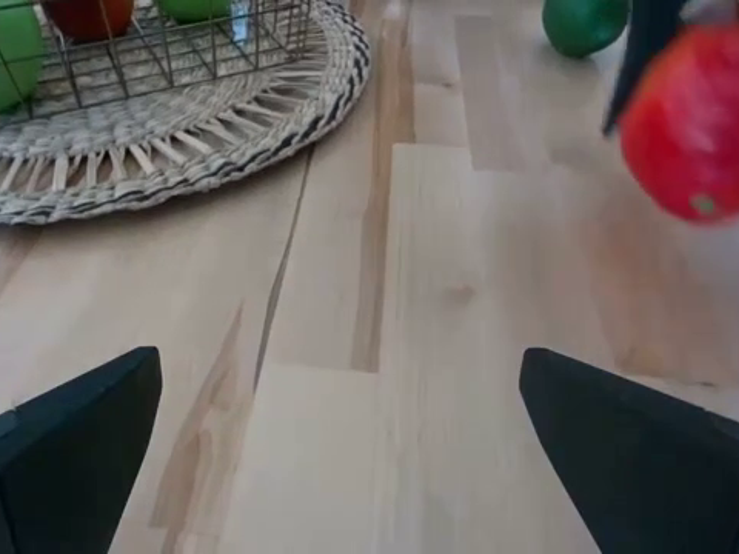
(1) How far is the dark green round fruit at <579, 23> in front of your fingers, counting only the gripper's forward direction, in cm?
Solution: 27.6
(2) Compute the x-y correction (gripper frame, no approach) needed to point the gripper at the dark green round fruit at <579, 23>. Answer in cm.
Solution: right by 17.8; up by 10.6
